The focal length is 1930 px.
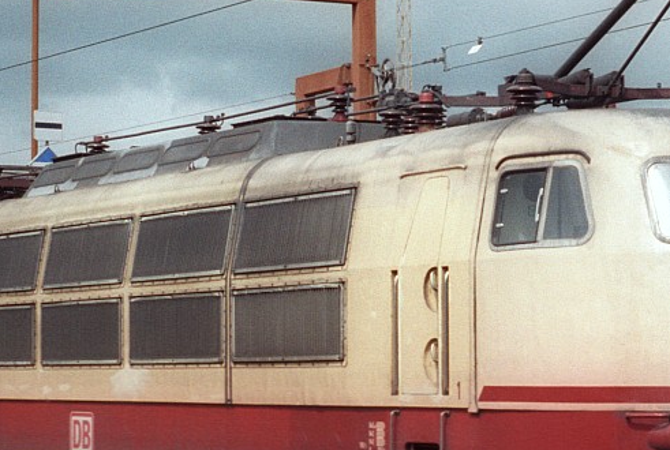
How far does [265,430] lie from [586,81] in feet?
11.3

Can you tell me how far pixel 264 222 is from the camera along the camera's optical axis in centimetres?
1453

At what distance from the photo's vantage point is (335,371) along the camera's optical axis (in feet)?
44.2

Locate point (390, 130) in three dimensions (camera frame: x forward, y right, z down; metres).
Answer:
(14.67, 0.42, -0.72)

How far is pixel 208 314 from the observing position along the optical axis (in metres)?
14.9

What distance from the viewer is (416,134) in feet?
44.5

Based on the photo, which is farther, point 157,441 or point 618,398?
point 157,441

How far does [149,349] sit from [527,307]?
4.62 metres

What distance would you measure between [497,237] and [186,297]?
371cm

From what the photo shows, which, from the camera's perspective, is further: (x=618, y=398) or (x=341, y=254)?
(x=341, y=254)

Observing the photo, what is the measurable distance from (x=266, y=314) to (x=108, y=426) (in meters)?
2.56

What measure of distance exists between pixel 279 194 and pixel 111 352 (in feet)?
8.51

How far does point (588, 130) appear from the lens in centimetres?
1206

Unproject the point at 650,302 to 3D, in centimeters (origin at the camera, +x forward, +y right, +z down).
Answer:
(1145, 188, 46)

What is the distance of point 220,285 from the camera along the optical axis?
14825 millimetres

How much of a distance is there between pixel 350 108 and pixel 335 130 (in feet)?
5.13

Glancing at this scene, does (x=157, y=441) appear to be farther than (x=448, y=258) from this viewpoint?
Yes

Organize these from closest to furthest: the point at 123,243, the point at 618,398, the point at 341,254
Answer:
the point at 618,398
the point at 341,254
the point at 123,243

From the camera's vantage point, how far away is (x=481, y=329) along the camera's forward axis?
480 inches

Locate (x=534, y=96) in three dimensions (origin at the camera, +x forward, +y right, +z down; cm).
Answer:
(1331, 137, -89)

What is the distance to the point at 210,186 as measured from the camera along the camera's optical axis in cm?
1536

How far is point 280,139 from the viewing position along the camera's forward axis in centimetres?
1546

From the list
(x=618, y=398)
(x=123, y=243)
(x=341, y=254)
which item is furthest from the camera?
(x=123, y=243)
